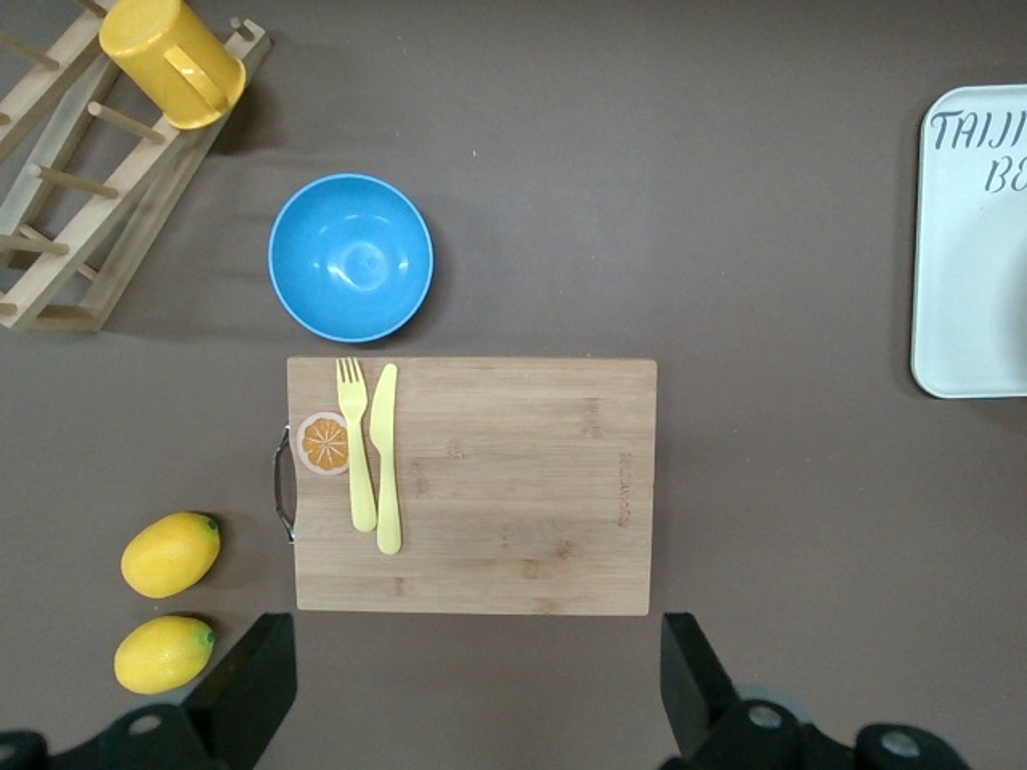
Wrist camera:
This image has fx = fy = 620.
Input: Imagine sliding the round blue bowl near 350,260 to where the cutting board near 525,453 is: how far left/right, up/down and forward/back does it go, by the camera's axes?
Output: Right by 6.0 in / down by 6.7 in / forward by 0.6 in
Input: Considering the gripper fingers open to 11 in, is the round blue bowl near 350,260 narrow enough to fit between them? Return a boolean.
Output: True
